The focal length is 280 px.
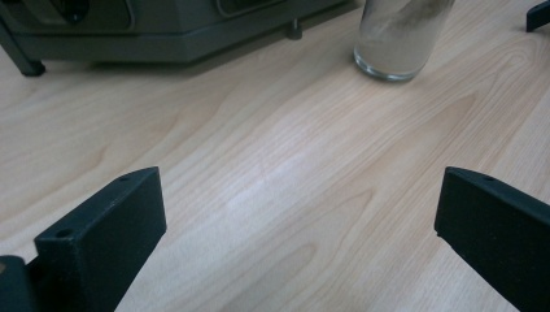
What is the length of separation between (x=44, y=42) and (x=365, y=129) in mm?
230

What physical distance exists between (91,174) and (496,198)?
17.7 cm

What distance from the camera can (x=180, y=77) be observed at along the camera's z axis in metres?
0.222

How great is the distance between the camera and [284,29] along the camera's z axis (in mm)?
286

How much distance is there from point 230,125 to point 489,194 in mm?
148

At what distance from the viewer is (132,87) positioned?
8.26 inches

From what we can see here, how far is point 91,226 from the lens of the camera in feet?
0.178

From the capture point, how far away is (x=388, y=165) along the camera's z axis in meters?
0.170

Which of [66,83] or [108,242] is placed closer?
[108,242]

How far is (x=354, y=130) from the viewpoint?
191 millimetres

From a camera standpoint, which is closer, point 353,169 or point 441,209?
point 441,209

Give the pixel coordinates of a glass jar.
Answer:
(401, 35)

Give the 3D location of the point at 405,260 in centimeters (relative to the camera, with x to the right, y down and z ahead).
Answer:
(6.2, 4.9, 13.1)

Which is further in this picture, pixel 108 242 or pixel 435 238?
pixel 435 238

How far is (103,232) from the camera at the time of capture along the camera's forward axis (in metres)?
0.057

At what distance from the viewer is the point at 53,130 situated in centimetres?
17.6

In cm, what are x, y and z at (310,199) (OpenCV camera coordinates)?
(2.0, 2.4, 15.1)

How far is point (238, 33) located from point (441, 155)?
171 millimetres
